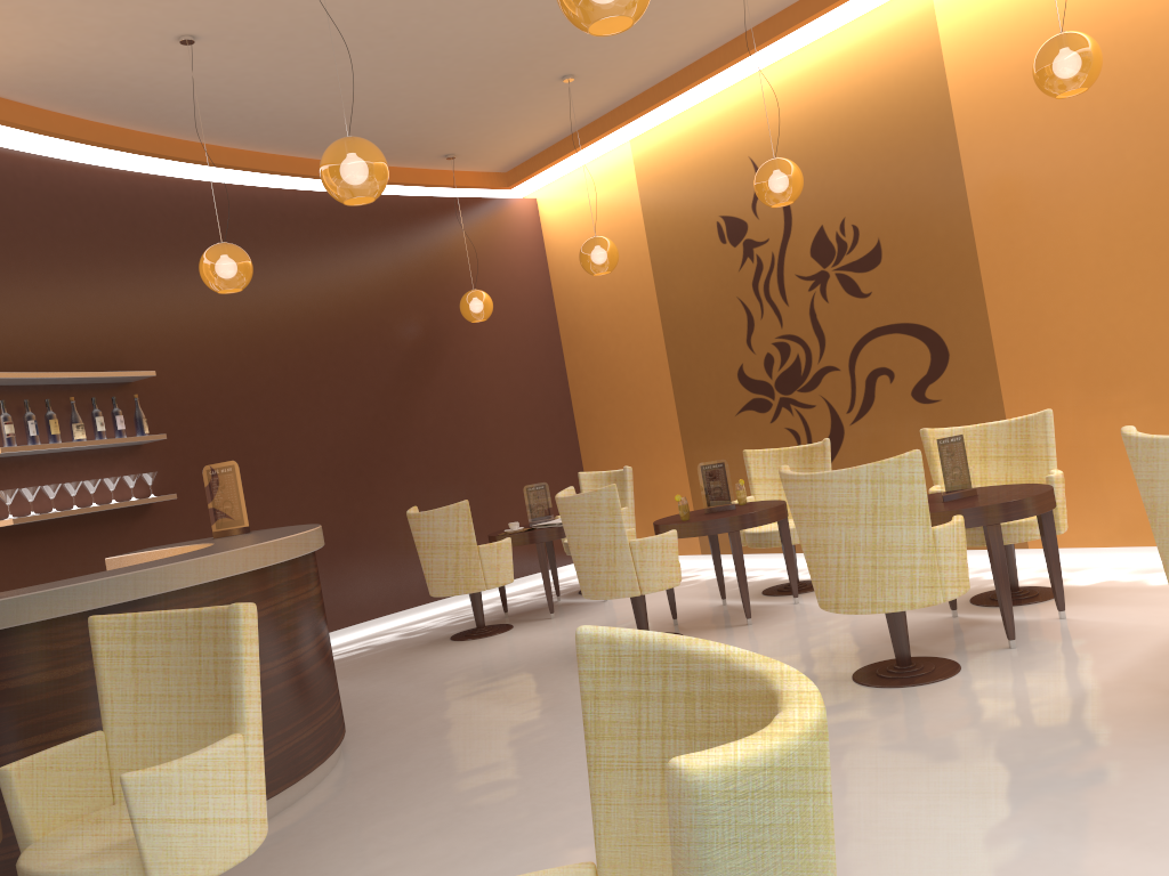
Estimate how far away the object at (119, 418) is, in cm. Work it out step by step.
Opposite edges: (115, 397), (121, 438)
Actual span ≈ 27.8 cm
Span in pixels = √((121 - 115)² + (438 - 397)²) = 41 px
Focal length ≈ 1010 px
Depth = focal length · actual span / span in pixels = 1010 · 27.8 / 41 = 684.8 cm
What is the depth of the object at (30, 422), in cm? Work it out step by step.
Opposite edges: (26, 399), (34, 445)
Actual span ≈ 28.5 cm
Span in pixels = √((34 - 26)² + (445 - 399)²) = 47 px
Depth = focal length · actual span / span in pixels = 1010 · 28.5 / 47 = 612.4 cm
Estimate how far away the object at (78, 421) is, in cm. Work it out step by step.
Opposite edges: (73, 397), (79, 441)
Actual span ≈ 28.4 cm
Span in pixels = √((79 - 73)² + (441 - 397)²) = 44 px
Depth = focal length · actual span / span in pixels = 1010 · 28.4 / 44 = 651.9 cm
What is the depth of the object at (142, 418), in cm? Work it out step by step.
Opposite edges: (137, 394), (141, 436)
Actual span ≈ 28.9 cm
Span in pixels = √((141 - 137)² + (436 - 394)²) = 42 px
Depth = focal length · actual span / span in pixels = 1010 · 28.9 / 42 = 695.0 cm
